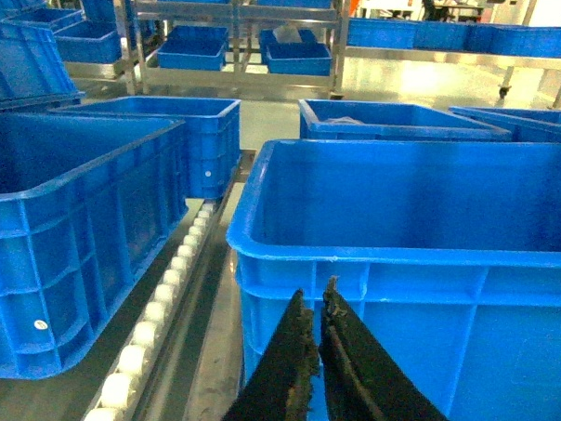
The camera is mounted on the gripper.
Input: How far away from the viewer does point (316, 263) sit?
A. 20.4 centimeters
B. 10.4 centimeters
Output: A
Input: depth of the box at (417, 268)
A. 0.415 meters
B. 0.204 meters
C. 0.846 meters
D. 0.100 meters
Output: B
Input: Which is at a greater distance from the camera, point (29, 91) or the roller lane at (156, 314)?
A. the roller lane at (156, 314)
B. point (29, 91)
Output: B
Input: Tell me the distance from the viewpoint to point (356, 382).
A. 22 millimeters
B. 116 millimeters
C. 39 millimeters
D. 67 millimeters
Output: D
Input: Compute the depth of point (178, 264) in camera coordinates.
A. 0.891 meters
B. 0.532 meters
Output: B
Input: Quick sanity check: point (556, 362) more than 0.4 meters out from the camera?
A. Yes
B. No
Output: B
